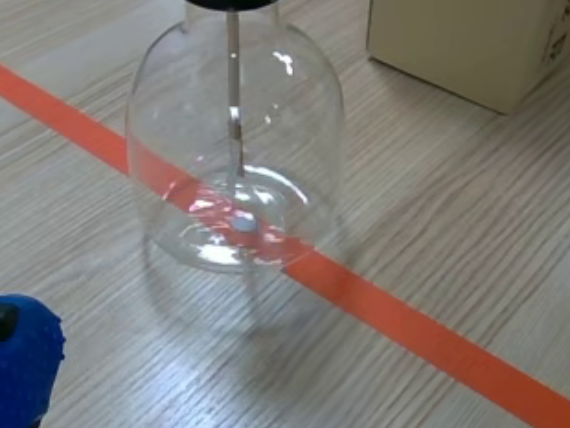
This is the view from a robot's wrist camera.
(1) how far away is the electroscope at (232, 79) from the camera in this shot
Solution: Around 27.2 centimetres.
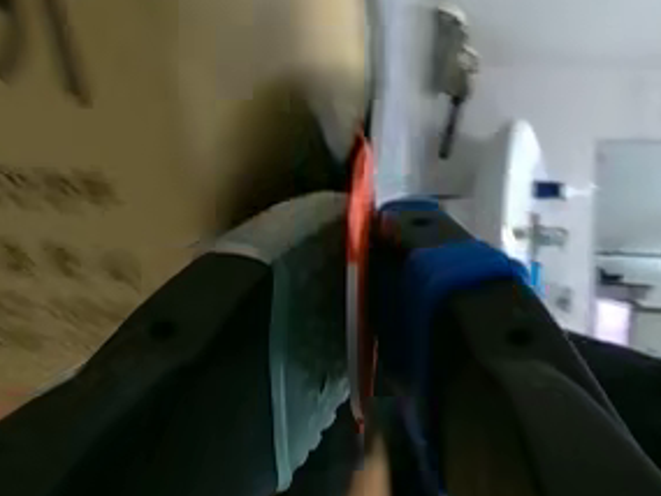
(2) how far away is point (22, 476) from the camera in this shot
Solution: Around 7.1 centimetres.
